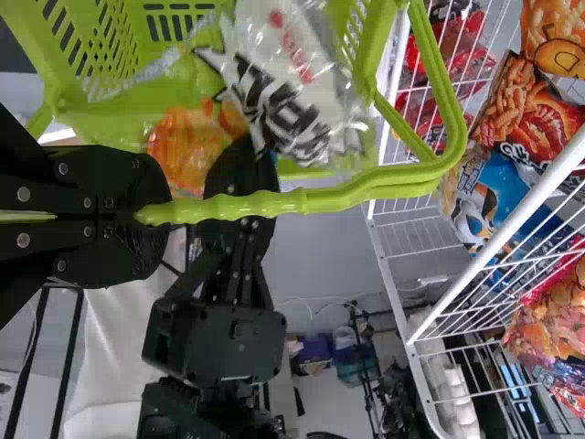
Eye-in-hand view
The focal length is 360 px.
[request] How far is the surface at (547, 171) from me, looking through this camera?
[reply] About 232 mm
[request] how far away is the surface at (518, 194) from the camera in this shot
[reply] About 528 mm
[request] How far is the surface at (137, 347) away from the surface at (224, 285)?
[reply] About 1059 mm
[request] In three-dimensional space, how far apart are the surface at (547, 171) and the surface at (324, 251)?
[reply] About 2161 mm
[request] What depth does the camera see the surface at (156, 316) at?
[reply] About 233 mm
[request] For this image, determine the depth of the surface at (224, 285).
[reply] About 244 mm
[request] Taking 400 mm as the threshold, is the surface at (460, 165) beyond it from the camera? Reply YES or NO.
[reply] YES
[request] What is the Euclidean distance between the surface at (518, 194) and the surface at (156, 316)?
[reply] About 526 mm
